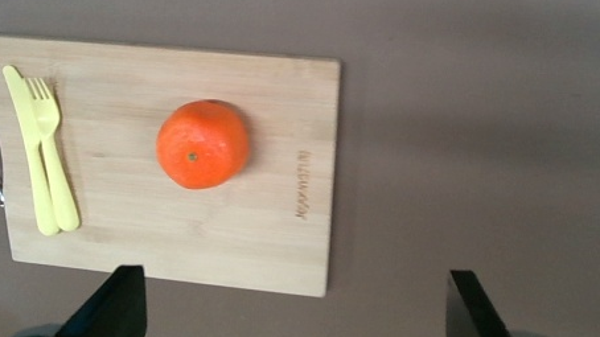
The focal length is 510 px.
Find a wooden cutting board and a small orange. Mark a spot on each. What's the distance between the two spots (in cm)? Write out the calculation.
Wooden cutting board: pixel (253, 231), depth ~ 49.5 cm
Small orange: pixel (202, 139), depth ~ 40.9 cm
Difference across the image ~ 9.9 cm
Depth difference = 49.5 - 40.9 = 8.6 cm
Straight-line distance = sqrt(difference across the image**2 + depth difference**2) = sqrt(9.9**2 + 8.6**2) = 13.1 cm
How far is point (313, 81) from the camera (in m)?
0.44
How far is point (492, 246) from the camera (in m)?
0.49
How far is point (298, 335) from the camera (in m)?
0.54
